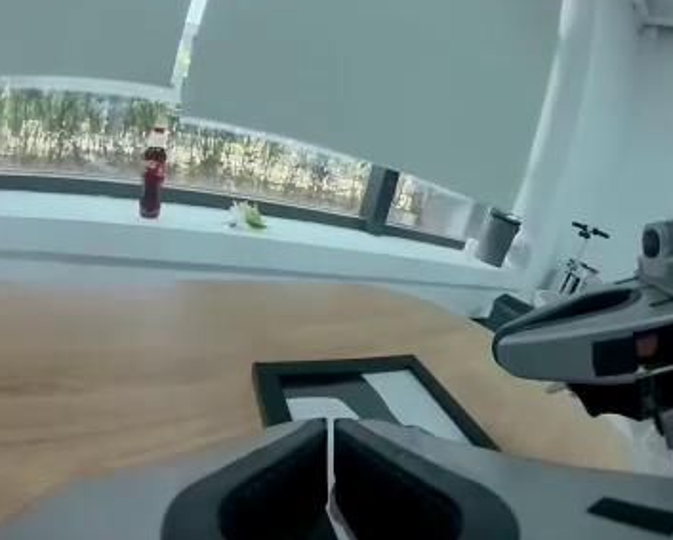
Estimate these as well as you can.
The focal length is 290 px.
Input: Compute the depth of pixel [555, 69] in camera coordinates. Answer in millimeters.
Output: approximately 1429 millimeters
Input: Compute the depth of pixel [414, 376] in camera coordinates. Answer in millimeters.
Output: approximately 246 millimeters
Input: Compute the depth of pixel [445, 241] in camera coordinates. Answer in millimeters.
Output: approximately 1654 millimeters
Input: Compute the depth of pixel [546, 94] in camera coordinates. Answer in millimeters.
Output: approximately 1475 millimeters
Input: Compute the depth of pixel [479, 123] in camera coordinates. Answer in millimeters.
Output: approximately 1325 millimeters
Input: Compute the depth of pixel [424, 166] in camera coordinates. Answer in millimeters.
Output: approximately 1285 millimeters
